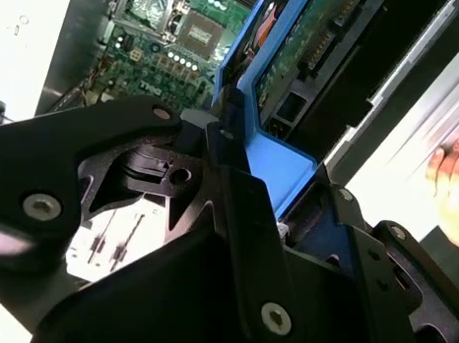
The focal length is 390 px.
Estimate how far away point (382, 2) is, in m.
0.11
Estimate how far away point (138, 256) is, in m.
0.62
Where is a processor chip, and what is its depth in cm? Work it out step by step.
Position in the image: (200, 34)
Edge pixels: (182, 26), (217, 44)
Size in pixels = sqrt((217 - 182)**2 + (44 - 26)**2) = 39 px
Actual size ~ 4.2 cm
Depth = focal length * actual size / size in pixels = 390 * 4.2 / 39 = 42.0 cm
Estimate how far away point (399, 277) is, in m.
0.11
